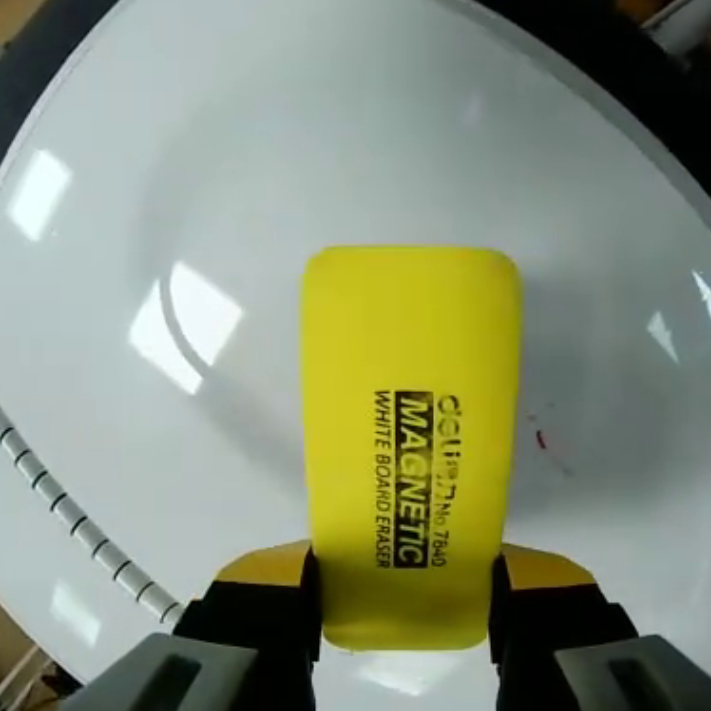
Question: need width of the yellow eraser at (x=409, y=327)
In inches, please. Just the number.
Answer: 1.7

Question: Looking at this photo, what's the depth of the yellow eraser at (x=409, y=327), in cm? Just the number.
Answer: 7.9

